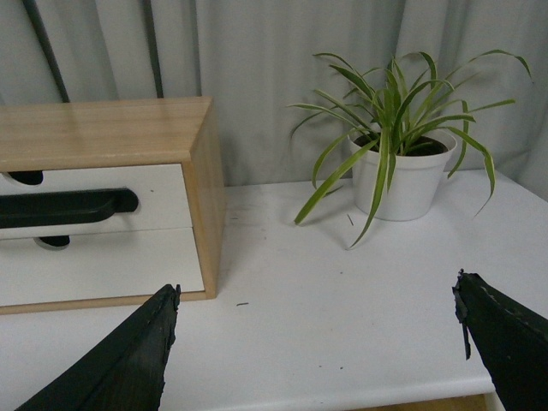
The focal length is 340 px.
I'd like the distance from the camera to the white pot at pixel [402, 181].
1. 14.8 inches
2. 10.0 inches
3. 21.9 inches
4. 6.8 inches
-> 3
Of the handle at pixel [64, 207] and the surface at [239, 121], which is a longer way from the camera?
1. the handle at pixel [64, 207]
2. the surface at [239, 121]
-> 2
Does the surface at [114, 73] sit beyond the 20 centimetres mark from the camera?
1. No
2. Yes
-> 2
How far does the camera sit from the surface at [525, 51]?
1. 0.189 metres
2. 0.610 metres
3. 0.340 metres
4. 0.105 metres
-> 2
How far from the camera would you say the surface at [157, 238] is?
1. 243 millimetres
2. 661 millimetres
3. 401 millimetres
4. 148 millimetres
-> 3
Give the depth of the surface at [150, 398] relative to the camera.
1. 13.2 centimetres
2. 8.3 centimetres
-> 2
